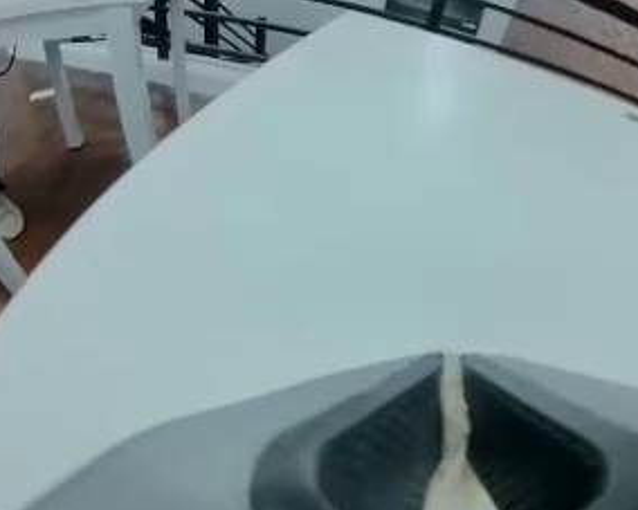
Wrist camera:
For the point at (392, 66) and the point at (540, 126), which is farther from the camera? Answer: The point at (392, 66).
Depth-wise, which is further back, the point at (369, 138) or the point at (210, 225)? Answer: The point at (369, 138).
Need to know if the point at (293, 239) is further from the camera than the point at (621, 32). (Y/N) Answer: N.
Quick sanity check: the point at (365, 122) more than 6.8 inches out from the camera? (Y/N) Answer: Y.
How far apart, point to point, are the point at (369, 138) and the point at (540, 126)? A rough figure will do. Write numbers in words. Answer: Eight inches.
